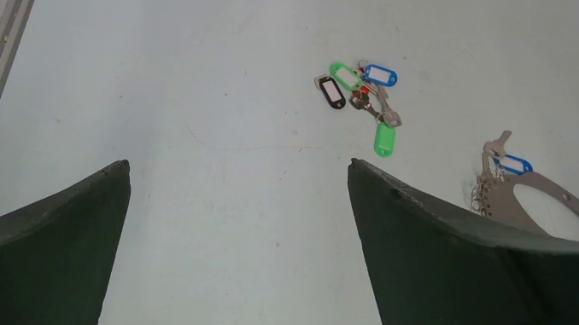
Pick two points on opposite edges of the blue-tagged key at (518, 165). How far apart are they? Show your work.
Physical size ≈ 4.9 cm
Opposite edges: (494, 158), (532, 170)
Size in pixels = √((532 - 494)² + (170 - 158)²) = 40 px
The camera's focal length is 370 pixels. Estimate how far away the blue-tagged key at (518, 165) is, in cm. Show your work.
Depth = focal length × physical size / size in pixels = 370 × 4.9 / 40 = 45.3 cm
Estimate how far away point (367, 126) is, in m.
0.467
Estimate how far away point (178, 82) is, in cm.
47.0
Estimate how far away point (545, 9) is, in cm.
58.1
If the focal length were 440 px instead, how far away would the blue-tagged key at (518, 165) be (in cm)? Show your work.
Depth = focal length × physical size / size in pixels = 440 × 4.9 / 40 = 53.9 cm
